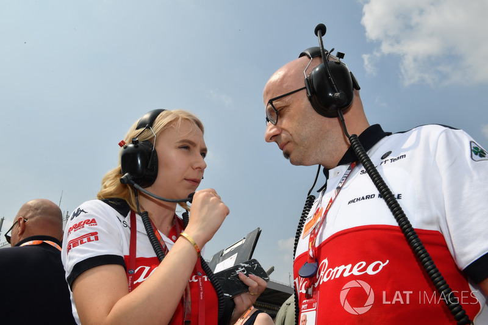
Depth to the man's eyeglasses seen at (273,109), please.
I'd estimate 36.6 inches.
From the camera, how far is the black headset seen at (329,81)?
About 32.3 inches.
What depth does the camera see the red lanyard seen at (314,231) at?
About 30.5 inches from the camera.
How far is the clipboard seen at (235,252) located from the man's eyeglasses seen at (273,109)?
roughly 14.0 inches
